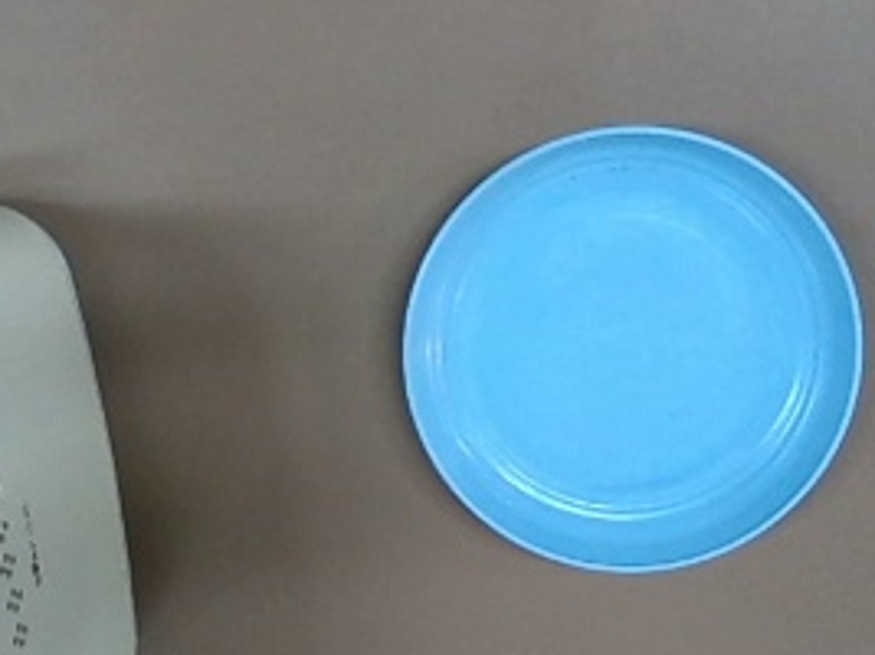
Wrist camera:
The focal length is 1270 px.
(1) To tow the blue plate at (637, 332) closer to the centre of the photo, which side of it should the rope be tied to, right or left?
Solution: Left.
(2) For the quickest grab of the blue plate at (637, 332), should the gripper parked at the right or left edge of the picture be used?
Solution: Right.
